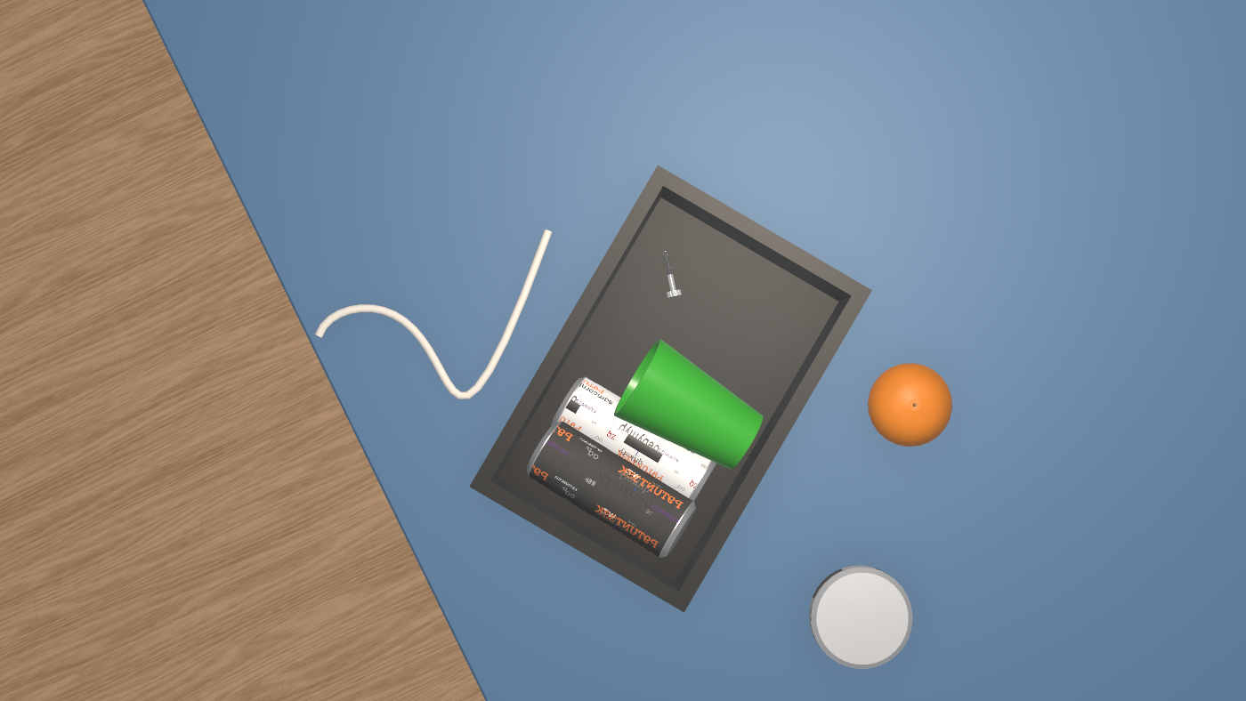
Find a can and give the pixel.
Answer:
(610, 488)

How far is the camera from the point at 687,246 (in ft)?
6.965

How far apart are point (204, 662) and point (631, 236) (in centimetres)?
111.7

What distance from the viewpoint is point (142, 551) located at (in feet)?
9.520

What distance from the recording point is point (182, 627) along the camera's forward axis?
9.514 feet

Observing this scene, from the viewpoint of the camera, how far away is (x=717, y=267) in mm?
2123

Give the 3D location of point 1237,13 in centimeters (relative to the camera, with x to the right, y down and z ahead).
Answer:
(52.5, -28.8, 213.0)

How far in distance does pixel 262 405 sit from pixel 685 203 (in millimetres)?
999

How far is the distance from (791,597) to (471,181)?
447 millimetres

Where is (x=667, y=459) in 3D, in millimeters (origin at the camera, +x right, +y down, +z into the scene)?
(37, 89, 2032)

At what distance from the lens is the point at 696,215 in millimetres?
2100

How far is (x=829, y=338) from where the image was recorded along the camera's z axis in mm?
2004

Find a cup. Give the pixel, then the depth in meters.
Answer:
(688, 407), 1.994 meters

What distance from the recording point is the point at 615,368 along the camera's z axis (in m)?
2.121

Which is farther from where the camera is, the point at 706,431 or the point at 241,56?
the point at 241,56

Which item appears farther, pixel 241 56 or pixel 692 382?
pixel 241 56

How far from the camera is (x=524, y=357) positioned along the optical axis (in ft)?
6.969

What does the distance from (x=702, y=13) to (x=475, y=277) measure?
29.8cm
